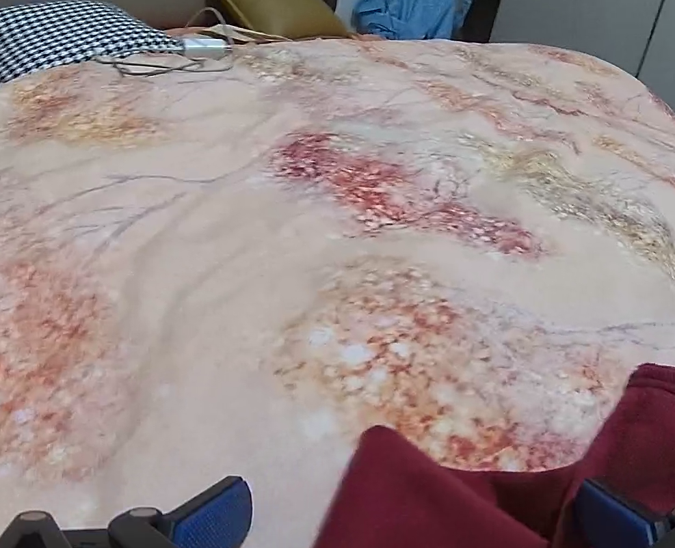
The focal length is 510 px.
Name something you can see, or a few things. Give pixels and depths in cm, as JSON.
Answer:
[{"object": "peach floral quilt", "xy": [203, 268], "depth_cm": 27.0}, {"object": "houndstooth pillow", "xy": [58, 40], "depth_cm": 75.2}, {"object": "olive cushion", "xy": [263, 3], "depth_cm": 135.2}]

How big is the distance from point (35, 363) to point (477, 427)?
0.20 meters

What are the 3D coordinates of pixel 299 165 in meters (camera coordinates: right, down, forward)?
(-0.033, -0.092, 0.420)

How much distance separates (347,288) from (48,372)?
15.0cm

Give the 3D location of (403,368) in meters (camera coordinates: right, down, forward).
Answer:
(0.028, 0.040, 0.211)

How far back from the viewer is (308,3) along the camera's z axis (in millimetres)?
1476

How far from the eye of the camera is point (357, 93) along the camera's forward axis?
61.7cm

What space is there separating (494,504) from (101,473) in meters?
0.13

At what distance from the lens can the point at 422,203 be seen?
377mm

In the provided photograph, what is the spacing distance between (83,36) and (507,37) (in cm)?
235.4

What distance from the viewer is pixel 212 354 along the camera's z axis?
0.689ft

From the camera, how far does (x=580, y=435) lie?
0.20m

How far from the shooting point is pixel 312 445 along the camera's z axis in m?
0.17

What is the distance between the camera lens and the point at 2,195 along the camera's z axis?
29.2cm

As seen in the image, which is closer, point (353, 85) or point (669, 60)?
point (353, 85)

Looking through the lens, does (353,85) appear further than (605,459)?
Yes

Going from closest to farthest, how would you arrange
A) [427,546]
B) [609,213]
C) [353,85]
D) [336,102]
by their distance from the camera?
1. [427,546]
2. [609,213]
3. [336,102]
4. [353,85]

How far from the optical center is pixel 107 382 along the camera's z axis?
0.633 feet
